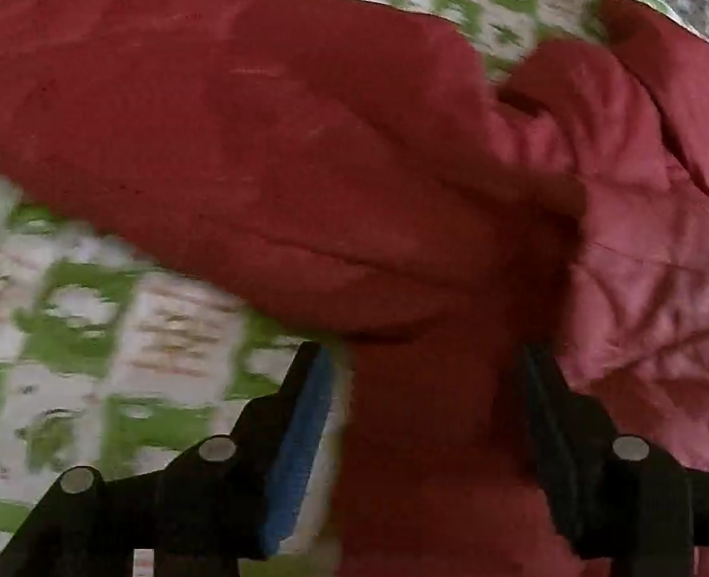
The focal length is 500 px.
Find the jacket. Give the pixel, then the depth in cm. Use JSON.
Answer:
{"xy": [366, 182], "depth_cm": 18.6}

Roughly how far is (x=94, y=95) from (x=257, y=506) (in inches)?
6.96

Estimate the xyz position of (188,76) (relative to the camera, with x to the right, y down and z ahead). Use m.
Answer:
(-0.073, -0.087, 0.189)

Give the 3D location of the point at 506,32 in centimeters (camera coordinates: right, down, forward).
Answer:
(10.4, -17.9, 30.2)

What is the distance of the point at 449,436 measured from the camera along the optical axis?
0.532 feet

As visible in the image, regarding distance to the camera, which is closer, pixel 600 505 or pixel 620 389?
pixel 600 505

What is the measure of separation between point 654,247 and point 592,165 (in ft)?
0.183

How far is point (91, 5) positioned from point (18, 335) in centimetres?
15.6

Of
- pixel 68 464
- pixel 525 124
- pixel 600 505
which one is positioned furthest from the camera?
pixel 525 124

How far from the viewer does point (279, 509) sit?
76mm

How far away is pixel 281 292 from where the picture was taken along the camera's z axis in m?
0.178

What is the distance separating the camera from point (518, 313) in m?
0.177

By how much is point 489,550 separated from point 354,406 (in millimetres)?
70

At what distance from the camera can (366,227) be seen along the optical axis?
0.180 m

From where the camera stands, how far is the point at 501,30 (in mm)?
303

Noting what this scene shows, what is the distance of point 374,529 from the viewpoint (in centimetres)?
14.9

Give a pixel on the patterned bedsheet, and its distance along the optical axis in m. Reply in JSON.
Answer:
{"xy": [71, 343], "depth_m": 0.160}

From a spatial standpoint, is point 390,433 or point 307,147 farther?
point 307,147

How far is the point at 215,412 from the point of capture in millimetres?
167
